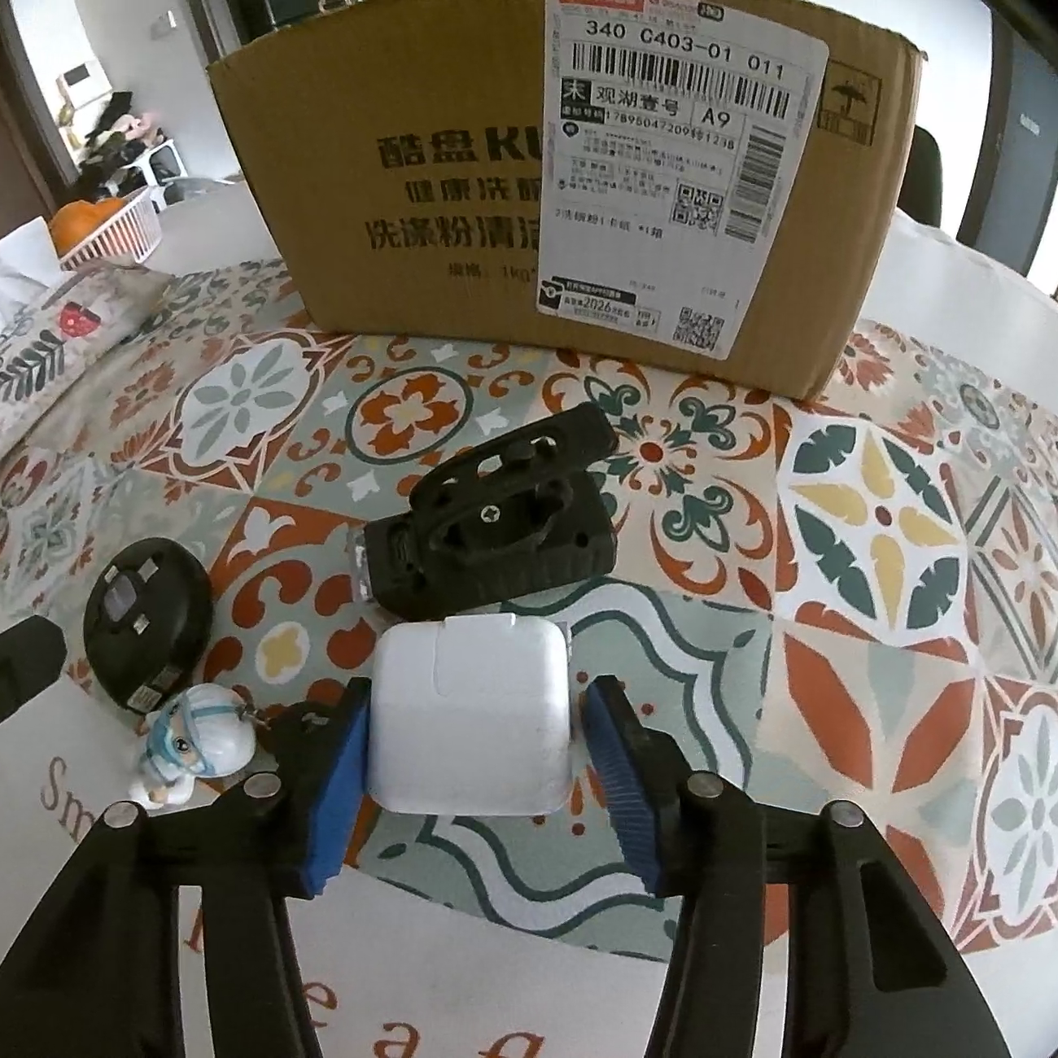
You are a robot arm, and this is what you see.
Using pixel coordinates with the origin at the top-left corner, does the white charger have a larger x value than the figurine? Yes
In a horizontally flipped, selfie-style version of this photo, is the figurine on the right or left? Right
